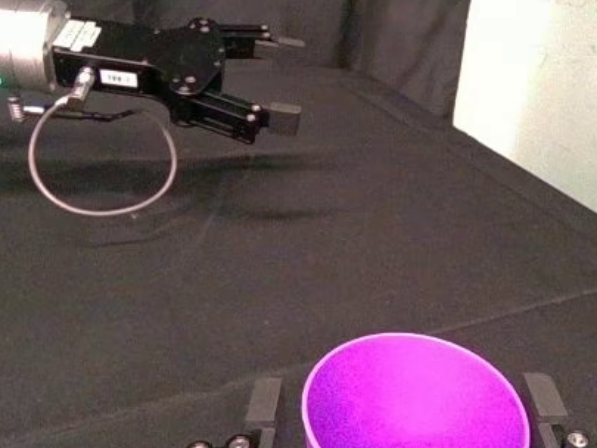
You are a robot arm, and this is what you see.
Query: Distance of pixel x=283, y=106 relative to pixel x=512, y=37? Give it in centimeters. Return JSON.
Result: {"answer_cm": 74.2}
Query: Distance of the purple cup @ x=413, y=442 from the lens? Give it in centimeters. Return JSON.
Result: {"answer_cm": 17.1}
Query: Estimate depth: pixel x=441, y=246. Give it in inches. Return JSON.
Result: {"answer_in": 16.0}
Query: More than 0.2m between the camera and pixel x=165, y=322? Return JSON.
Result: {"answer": true}
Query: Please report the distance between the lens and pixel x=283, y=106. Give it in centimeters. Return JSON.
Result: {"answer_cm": 35.4}
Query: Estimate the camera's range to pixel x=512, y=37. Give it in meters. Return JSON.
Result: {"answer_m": 0.946}
